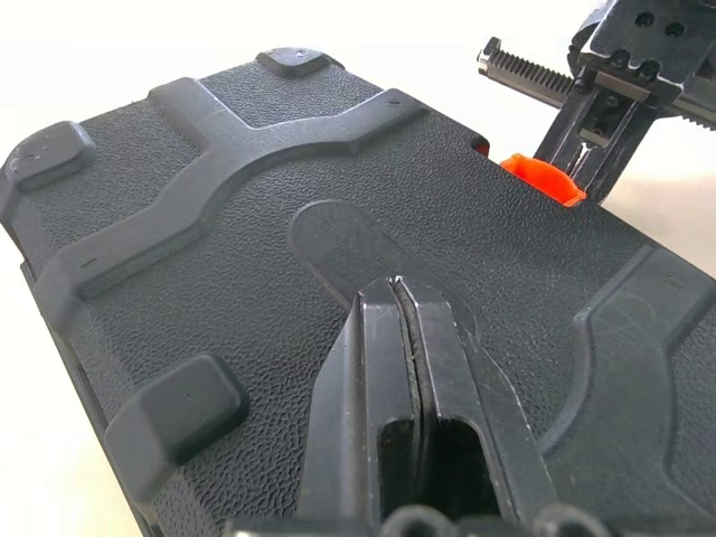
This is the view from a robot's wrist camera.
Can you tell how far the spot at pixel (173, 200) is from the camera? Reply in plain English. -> The spot at pixel (173, 200) sits 13.7 centimeters from the camera.
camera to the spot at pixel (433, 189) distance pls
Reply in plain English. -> Relative to the camera, the spot at pixel (433, 189) sits at a depth of 14.3 centimeters.
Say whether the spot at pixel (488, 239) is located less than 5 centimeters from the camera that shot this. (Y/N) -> N
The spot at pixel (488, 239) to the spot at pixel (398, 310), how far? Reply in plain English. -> Straight-line distance, the spot at pixel (488, 239) to the spot at pixel (398, 310): 6.3 centimeters.
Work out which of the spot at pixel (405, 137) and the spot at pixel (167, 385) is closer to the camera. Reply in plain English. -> In this photo, of the spot at pixel (405, 137) and the spot at pixel (167, 385), the one closer to the camera is the spot at pixel (167, 385).
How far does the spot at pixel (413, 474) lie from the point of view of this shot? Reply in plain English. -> The camera depth at the spot at pixel (413, 474) is 6.1 centimeters.
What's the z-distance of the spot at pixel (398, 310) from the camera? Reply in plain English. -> Relative to the camera, the spot at pixel (398, 310) sits at a depth of 7.6 centimeters.
